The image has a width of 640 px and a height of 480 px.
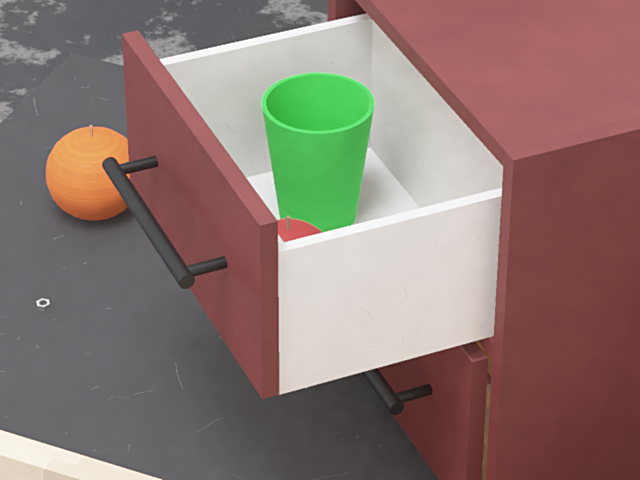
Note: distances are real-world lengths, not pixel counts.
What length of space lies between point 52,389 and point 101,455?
0.282 feet

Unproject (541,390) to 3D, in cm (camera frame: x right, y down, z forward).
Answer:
(14.7, 10.0, 162.4)

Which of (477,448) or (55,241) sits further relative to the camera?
(55,241)

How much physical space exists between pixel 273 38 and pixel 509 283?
0.877 ft

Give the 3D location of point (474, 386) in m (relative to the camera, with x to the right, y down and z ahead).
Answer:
(0.103, 0.097, 1.624)

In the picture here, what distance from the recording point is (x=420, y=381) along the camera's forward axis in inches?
67.24

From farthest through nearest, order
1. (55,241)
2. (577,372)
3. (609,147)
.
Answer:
(55,241) > (577,372) > (609,147)

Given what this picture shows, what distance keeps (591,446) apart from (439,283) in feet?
0.638

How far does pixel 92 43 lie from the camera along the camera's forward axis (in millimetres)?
3646

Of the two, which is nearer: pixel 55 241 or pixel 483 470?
pixel 483 470

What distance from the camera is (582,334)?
1611mm

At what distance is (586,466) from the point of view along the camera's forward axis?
168.4 cm

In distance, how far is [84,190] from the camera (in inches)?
77.02

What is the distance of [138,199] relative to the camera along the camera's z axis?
1.603m

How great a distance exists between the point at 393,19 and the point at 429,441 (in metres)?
0.302

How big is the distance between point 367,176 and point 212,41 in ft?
6.313

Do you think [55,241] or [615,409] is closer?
[615,409]

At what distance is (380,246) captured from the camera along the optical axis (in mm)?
1524

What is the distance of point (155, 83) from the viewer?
1.607 meters

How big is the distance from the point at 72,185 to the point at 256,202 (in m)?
0.494

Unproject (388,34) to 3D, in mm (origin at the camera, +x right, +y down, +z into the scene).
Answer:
(46, -138, 1644)

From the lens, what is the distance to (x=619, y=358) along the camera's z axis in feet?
5.375

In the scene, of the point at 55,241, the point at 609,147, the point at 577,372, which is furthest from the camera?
the point at 55,241
